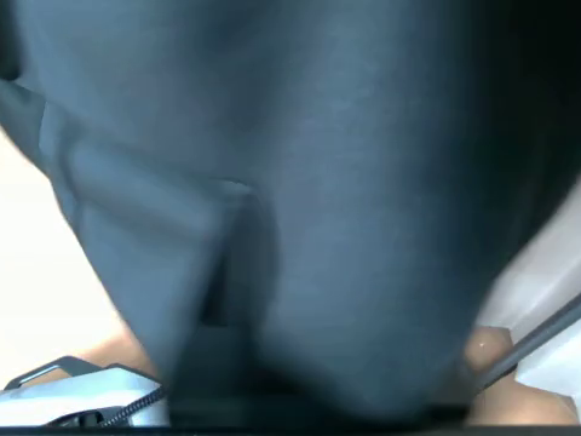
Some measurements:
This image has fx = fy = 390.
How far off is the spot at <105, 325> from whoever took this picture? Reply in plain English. The distance from the camera to the spot at <105, 325> is 110.8 cm.
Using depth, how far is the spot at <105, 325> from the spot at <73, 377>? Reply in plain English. The distance of the spot at <105, 325> from the spot at <73, 377> is about 30.6 cm.
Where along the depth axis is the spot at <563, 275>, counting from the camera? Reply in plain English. The spot at <563, 275> sits 79.6 cm from the camera.
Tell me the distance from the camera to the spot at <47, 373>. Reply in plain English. Looking through the camera, the spot at <47, 373> is about 83.0 cm away.
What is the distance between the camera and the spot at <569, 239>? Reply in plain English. The camera is separated from the spot at <569, 239> by 72.0 cm.
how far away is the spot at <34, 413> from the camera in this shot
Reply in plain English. In camera coordinates, the spot at <34, 413> has a depth of 74.9 cm.
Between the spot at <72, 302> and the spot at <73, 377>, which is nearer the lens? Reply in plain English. In the comparison between the spot at <73, 377> and the spot at <72, 302>, the closer to the camera is the spot at <73, 377>.
